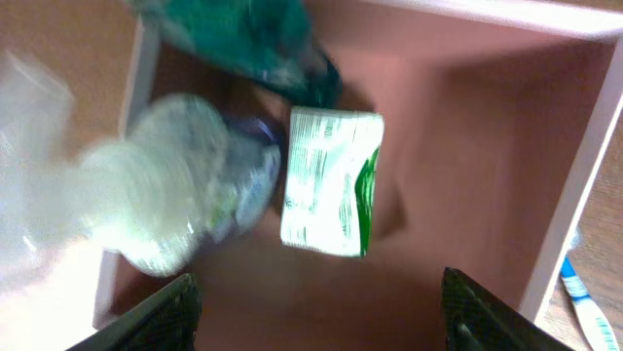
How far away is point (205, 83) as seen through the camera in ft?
0.66

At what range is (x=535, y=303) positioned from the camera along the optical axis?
11.7 cm

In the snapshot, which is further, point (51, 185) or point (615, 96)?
point (615, 96)

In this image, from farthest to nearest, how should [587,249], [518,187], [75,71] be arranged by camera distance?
[75,71] > [587,249] > [518,187]

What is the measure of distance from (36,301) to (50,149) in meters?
0.32

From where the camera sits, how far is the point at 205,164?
13.2cm

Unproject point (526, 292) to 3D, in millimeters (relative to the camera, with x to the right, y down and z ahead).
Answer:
(84, 45, 121)

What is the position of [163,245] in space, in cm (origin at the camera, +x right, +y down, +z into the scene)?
(-6.2, 3.0, 13.4)

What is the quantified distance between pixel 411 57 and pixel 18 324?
1.359 feet

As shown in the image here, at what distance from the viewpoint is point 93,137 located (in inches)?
10.55

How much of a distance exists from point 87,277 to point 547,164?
34.5 centimetres

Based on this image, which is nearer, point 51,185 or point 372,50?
point 51,185

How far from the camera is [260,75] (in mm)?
130

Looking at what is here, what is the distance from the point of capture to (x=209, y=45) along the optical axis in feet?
0.33

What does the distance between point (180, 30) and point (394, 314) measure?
0.681 feet

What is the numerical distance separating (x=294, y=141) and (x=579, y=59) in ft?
0.46

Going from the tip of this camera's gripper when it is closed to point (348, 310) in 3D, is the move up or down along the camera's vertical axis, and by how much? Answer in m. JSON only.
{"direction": "down", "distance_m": 0.061}

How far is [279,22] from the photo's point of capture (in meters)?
0.10

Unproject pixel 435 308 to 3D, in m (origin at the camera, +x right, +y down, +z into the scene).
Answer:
(0.084, 0.089, 0.209)

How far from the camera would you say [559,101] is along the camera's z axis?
0.460 feet

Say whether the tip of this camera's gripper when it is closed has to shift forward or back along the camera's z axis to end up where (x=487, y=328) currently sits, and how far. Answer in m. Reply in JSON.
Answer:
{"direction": "back", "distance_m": 0.025}

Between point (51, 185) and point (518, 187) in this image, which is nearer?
point (51, 185)

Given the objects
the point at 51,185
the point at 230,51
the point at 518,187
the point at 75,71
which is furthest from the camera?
the point at 75,71

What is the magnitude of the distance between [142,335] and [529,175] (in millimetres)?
170

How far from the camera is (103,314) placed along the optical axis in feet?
0.55

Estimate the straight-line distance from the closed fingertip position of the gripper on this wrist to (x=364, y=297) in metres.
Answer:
0.14

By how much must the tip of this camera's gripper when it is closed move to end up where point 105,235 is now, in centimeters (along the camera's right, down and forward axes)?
(-6.7, -1.5, 1.0)
